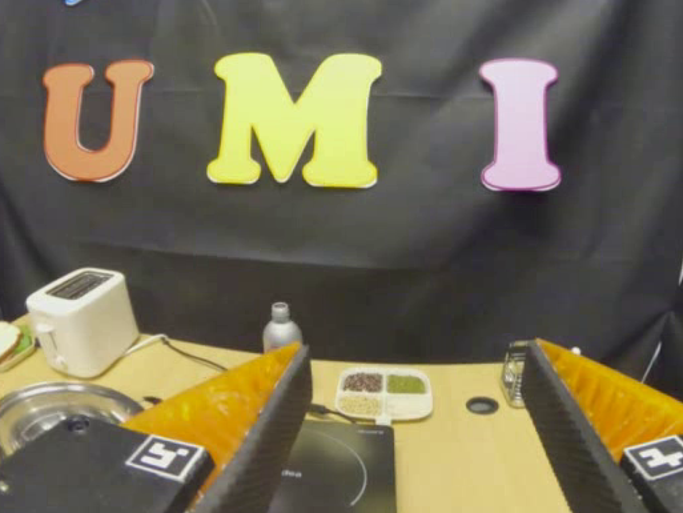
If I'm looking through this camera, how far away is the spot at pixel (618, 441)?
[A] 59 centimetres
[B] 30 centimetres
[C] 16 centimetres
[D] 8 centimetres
D
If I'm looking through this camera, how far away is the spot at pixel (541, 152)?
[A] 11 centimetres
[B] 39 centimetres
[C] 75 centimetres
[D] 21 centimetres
C
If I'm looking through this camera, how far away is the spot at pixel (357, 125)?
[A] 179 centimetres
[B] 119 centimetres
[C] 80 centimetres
C
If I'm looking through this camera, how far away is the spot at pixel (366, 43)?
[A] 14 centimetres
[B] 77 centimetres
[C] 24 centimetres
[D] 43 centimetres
B
